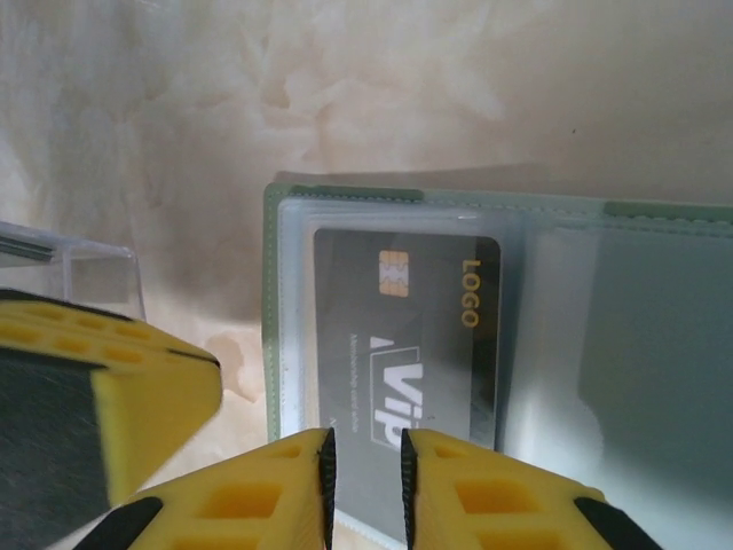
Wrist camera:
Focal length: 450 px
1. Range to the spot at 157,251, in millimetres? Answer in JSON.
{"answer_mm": 203}
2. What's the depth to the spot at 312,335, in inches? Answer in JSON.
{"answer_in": 5.4}
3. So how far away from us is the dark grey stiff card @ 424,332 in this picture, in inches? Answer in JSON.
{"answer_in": 4.4}
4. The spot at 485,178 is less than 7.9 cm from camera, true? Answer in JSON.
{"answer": false}
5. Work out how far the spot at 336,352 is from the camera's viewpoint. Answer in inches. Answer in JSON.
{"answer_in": 5.2}
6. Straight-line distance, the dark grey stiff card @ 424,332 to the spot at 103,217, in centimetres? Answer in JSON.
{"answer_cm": 19.6}
